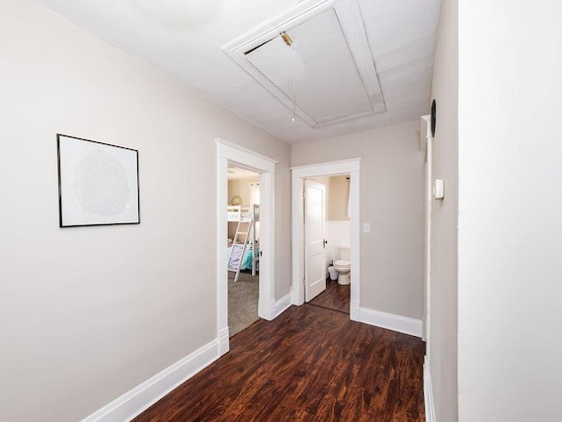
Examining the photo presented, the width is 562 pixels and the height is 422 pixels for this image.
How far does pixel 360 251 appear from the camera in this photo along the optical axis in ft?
10.0

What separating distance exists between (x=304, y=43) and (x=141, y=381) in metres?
2.58

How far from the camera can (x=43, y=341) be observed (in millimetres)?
1178

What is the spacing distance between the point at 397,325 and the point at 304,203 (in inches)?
76.8

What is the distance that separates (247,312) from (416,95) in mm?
3176

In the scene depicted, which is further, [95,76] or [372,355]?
[372,355]

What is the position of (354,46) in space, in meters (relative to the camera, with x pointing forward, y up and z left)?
(1.51, 1.06, -0.47)

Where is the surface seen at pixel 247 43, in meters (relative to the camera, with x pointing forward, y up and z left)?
(1.47, 1.07, 0.22)

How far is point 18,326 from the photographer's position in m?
1.10

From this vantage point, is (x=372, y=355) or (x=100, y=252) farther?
(x=372, y=355)

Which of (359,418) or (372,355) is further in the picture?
(372,355)

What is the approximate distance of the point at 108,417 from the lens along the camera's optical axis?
55.4 inches

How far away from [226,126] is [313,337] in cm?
250

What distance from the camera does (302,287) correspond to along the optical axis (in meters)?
3.55

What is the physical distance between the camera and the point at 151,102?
1681 millimetres

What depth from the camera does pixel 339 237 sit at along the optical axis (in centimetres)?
514

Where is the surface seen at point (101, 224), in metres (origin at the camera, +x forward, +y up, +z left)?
(1.39, -0.09, 1.13)

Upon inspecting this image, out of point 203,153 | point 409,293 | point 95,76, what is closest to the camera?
point 95,76

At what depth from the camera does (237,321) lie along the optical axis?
293cm

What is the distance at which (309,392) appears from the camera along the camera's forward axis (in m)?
1.81

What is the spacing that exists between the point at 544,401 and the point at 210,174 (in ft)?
7.36

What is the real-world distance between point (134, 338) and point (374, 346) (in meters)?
2.27

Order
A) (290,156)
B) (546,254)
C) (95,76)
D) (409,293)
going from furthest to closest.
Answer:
(290,156), (409,293), (95,76), (546,254)
